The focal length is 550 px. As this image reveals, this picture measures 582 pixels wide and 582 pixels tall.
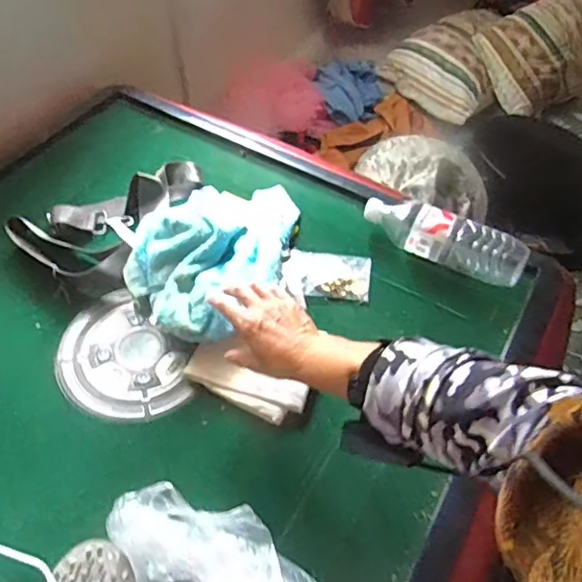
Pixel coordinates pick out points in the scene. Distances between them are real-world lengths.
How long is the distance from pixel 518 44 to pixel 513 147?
0.33 m

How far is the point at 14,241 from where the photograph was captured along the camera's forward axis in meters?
0.74

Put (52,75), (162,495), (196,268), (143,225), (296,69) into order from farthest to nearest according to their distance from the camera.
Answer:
(296,69) → (52,75) → (143,225) → (196,268) → (162,495)

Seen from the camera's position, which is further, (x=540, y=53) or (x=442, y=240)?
(x=540, y=53)

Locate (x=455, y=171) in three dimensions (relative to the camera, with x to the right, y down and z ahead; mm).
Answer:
(351, -255, 1171)

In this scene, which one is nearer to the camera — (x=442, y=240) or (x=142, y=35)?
(x=442, y=240)

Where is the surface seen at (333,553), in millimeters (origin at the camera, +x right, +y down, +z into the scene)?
(41, 252, 526)

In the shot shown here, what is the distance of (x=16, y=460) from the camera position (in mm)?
590

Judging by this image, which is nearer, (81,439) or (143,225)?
(81,439)

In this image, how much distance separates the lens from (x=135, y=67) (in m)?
1.09

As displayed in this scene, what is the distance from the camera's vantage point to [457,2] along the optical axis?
5.700 ft

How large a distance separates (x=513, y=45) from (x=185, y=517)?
1.55 m

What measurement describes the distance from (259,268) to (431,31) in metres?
1.32

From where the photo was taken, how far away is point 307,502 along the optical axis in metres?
0.55

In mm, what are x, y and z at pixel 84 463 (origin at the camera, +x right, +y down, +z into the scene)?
(-222, 186, 592)

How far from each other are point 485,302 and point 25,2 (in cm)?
89.8

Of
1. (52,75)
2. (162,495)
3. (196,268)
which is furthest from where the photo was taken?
(52,75)

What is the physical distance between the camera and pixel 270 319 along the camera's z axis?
54.4cm

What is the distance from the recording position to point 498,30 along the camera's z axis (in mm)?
1563

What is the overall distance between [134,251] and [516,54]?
4.342ft

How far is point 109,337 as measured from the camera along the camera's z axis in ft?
2.26

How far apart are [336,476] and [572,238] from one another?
3.664 feet

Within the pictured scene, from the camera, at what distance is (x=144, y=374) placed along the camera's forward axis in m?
0.66
